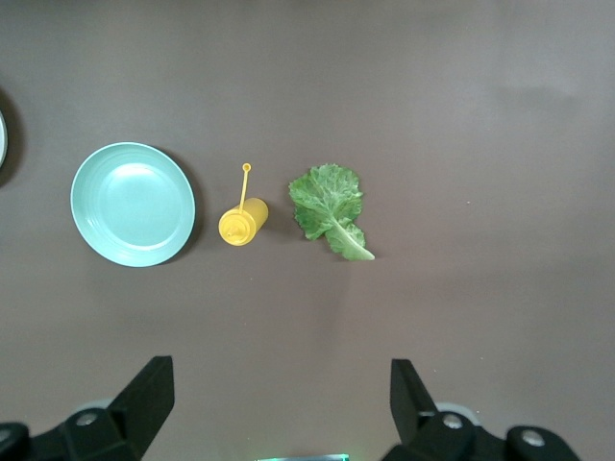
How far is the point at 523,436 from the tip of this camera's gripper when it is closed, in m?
0.095

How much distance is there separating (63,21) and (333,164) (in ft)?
1.524

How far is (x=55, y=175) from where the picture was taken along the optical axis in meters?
0.604

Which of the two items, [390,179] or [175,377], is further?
[175,377]

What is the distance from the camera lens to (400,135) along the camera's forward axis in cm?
58.8

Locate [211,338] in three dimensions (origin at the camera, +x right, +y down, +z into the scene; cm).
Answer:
(-17.3, 18.9, 65.6)

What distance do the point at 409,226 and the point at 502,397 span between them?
0.368m

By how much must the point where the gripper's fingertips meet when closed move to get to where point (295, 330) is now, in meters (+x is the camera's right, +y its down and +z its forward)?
(-0.014, 0.114, 0.488)

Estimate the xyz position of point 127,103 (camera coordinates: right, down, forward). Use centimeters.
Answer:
(-28.7, -20.3, 58.1)

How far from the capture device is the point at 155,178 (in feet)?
1.956

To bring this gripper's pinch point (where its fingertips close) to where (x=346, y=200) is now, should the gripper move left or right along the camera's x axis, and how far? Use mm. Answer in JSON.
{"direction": "right", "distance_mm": 69}

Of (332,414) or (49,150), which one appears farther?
(332,414)

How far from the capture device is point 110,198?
1.980 ft

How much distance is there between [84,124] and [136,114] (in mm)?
88

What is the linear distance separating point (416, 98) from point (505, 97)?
14.0 centimetres

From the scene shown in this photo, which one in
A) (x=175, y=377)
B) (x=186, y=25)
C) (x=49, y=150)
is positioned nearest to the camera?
(x=186, y=25)

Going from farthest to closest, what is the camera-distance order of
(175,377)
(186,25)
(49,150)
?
(175,377), (49,150), (186,25)

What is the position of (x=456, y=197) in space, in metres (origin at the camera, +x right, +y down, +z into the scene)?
(0.240, -0.057, 0.605)

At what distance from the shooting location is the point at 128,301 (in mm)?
645

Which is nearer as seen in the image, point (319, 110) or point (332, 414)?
point (319, 110)

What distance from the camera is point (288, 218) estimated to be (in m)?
0.615

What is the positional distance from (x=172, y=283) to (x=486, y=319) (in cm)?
54.8

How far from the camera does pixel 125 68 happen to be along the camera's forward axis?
0.571 m

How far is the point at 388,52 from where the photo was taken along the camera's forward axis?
56.4 centimetres

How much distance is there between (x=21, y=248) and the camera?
2.062 feet

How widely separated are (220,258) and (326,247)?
0.179 metres

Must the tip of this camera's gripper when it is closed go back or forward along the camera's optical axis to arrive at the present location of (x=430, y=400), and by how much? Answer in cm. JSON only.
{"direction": "back", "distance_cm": 4.7}
